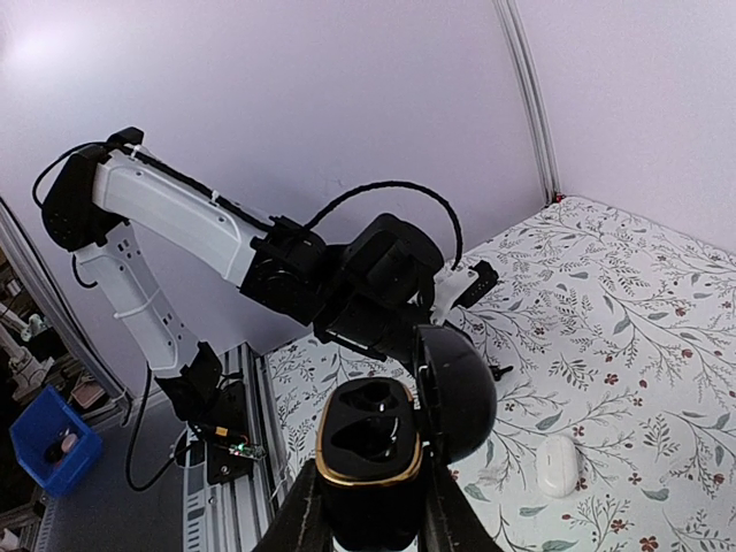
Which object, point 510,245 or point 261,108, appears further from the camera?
point 510,245

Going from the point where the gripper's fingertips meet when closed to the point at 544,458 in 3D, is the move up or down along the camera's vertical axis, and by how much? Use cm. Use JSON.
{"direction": "down", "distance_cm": 12.2}

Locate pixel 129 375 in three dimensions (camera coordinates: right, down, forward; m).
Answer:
(-0.483, 0.204, 0.670)

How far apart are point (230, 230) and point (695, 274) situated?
605mm

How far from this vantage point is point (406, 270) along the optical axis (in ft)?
1.076

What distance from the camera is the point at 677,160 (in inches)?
18.42

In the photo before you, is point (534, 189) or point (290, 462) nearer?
point (290, 462)

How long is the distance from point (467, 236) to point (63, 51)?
2.756 ft

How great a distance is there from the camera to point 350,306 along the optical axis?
352 mm

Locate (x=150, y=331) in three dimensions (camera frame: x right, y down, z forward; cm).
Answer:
(-25.8, 6.8, 41.0)

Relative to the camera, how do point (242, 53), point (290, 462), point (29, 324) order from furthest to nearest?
point (29, 324) → point (242, 53) → point (290, 462)

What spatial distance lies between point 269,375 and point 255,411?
0.261 feet

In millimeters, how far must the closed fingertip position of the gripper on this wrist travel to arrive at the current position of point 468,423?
30

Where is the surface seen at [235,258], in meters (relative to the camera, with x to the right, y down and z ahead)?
(-0.117, -0.014, 0.329)

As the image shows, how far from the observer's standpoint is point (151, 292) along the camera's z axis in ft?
1.340

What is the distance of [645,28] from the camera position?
397mm

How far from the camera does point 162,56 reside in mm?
496

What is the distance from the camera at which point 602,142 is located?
612mm

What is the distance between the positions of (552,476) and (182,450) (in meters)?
0.519

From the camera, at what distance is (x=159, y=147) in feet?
1.806

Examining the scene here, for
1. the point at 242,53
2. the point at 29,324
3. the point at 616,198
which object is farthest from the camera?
the point at 29,324

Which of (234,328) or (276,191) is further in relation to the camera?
(234,328)

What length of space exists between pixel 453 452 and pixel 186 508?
510 millimetres

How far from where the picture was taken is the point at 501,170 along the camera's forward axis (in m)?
0.771

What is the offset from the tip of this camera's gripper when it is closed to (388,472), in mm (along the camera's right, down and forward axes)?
(2, -15, -26)

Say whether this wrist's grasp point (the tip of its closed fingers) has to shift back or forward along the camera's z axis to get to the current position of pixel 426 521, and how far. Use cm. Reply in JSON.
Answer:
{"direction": "back", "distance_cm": 2.1}

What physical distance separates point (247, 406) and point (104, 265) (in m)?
0.313
